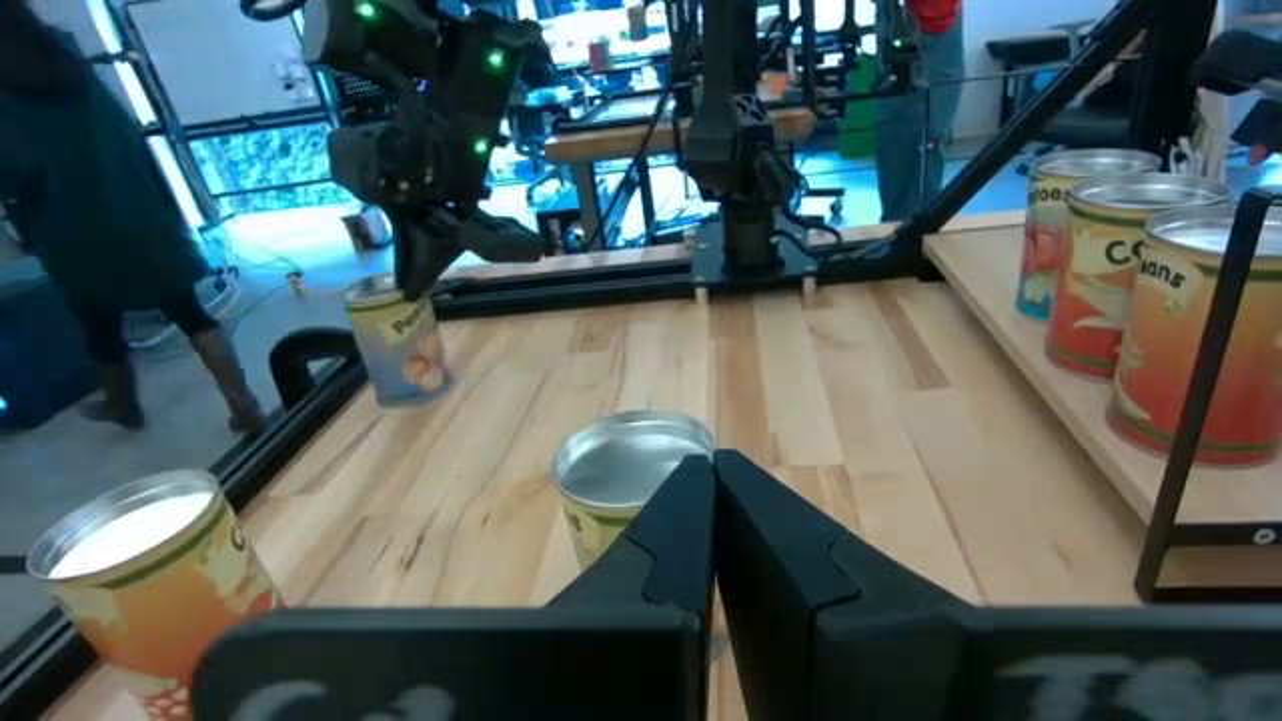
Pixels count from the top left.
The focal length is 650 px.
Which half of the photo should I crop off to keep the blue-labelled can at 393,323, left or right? right
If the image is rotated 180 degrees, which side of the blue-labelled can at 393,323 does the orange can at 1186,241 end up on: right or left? left
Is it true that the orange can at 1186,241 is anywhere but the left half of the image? yes
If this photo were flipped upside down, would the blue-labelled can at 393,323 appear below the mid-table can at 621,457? yes
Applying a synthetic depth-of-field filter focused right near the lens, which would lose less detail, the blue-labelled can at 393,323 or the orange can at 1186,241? the orange can
